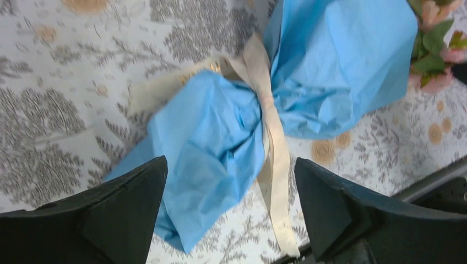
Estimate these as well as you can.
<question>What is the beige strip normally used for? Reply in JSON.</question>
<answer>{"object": "beige ribbon-like strip", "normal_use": "tying or decorating things"}</answer>
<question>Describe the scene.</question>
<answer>A crumpled piece of light blue material lies on a pale surface with a small floral pattern, with a beige strip across its middle. Pink flowers and green leaves are at the top right. Dark gripper fingers reach in from the bottom of the view.</answer>
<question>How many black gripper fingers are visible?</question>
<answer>There are two black gripper fingers visible.</answer>
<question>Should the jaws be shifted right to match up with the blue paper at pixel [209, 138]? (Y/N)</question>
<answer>N</answer>
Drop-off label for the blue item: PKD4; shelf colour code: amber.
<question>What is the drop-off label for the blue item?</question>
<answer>PKD4</answer>
